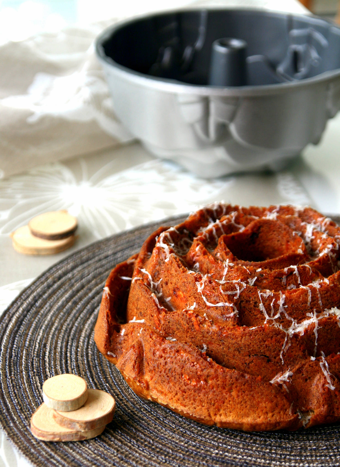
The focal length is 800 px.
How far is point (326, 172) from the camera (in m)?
0.81
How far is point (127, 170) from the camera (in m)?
0.82
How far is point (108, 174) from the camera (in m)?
0.81
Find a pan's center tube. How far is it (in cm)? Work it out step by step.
Location: (228, 62)
Edge pixels: (226, 85), (230, 37)
Span in the image = sqrt((230 - 226)^2 + (85 - 37)^2) = 48 px
Physical span: about 4.6 cm
Depth = focal length * physical span / span in the image = 800 * 4.6 / 48 = 76.7 cm
